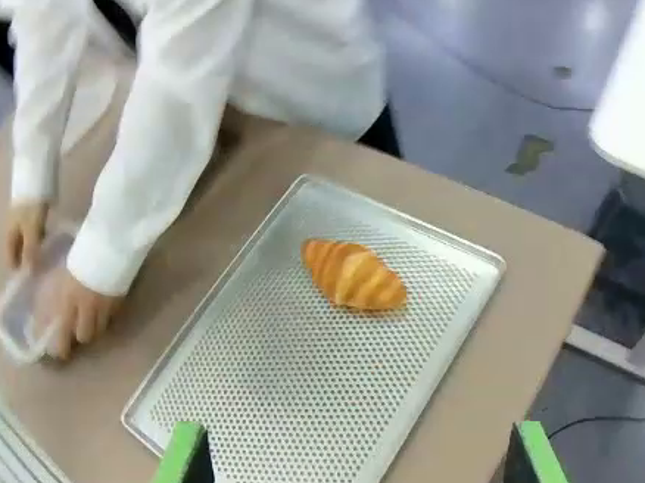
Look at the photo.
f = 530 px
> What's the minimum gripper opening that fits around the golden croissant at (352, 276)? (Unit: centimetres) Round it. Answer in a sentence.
To grasp the golden croissant at (352, 276), the gripper must open about 7 centimetres.
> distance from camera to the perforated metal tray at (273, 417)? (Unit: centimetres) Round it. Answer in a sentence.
From the lens, the perforated metal tray at (273, 417) is about 58 centimetres away.
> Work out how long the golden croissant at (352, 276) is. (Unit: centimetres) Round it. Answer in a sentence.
The estimate for the length of the golden croissant at (352, 276) is 12 centimetres.
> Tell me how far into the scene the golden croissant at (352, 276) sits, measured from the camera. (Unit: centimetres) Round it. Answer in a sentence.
In this image, the depth of the golden croissant at (352, 276) is roughly 60 centimetres.
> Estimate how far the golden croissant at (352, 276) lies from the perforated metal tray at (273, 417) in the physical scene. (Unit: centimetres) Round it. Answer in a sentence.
The distance from the perforated metal tray at (273, 417) to the golden croissant at (352, 276) is 18 centimetres.
